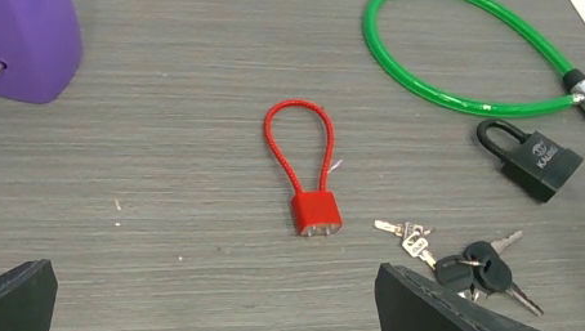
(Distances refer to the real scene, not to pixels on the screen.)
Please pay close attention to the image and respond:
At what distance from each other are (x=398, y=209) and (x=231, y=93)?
182 mm

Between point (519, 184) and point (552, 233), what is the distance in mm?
51

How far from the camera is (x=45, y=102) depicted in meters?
0.46

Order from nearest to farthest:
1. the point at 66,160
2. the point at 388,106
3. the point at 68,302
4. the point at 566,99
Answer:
the point at 68,302 → the point at 66,160 → the point at 388,106 → the point at 566,99

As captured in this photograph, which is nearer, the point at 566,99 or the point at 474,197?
the point at 474,197

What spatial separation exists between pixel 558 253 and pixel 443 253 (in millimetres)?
104

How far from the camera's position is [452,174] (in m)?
0.52

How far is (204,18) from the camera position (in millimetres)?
568

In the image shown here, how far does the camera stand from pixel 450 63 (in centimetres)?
60.5

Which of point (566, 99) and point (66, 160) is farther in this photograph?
point (566, 99)

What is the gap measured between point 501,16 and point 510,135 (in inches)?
6.86

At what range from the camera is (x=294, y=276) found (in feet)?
1.40

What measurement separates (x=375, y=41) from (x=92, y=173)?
0.31 meters

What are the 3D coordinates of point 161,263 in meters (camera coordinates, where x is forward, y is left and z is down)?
(0.406, 0.099, 0.073)

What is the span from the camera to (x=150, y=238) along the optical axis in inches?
16.35

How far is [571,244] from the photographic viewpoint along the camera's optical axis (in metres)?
0.50

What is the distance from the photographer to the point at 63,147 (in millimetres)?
444

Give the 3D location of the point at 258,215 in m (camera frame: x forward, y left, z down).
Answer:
(0.448, 0.029, 0.041)

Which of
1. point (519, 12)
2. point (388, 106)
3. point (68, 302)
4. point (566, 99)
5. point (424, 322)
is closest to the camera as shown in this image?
point (424, 322)

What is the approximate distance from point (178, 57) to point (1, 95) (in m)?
0.16

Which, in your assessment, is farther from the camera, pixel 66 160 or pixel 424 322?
pixel 66 160

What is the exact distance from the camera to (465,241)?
47.9 centimetres

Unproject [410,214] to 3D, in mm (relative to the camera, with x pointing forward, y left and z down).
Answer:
(483, -97, 42)
